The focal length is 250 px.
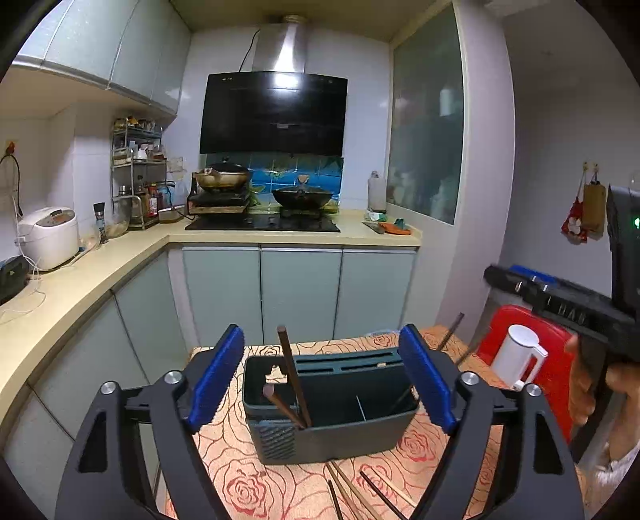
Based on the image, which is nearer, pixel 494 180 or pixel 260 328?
pixel 494 180

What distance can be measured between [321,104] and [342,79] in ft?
0.737

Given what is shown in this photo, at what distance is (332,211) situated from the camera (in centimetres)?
158.3

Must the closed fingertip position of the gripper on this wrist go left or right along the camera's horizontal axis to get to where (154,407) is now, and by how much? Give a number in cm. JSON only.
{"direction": "left", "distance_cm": 5.2}

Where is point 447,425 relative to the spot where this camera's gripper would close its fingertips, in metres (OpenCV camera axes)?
(0.041, 0.016, -0.072)

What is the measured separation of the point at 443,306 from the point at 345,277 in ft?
1.546

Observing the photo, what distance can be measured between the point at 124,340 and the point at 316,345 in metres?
0.630

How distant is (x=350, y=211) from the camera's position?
1608mm

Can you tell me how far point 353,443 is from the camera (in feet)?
0.847

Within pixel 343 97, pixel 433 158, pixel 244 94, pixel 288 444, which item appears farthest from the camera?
pixel 343 97

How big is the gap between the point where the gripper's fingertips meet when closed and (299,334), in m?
1.159

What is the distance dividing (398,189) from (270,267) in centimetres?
89.7

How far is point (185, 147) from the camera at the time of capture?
1280mm

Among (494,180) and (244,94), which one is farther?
(244,94)

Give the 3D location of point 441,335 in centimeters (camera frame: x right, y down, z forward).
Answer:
(32.9, 18.8, 58.7)

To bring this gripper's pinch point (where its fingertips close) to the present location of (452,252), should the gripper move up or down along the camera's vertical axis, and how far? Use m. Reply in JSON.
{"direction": "up", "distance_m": 0.087}

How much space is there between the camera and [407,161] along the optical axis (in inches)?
49.52

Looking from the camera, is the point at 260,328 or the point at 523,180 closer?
the point at 260,328

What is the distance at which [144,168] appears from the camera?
3.469 ft

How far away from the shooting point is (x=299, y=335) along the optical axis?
4.074ft

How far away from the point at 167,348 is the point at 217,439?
0.837 metres

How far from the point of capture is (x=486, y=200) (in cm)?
81.9

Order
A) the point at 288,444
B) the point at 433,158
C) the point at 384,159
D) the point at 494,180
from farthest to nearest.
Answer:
the point at 384,159 → the point at 433,158 → the point at 494,180 → the point at 288,444

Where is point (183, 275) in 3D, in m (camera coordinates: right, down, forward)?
(-0.640, 0.048, 1.031)

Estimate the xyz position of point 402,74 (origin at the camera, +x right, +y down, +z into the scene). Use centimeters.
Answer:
(52.6, -121.7, 115.2)

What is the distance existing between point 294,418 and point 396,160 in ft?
5.033

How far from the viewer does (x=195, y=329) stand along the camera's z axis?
114.5 cm
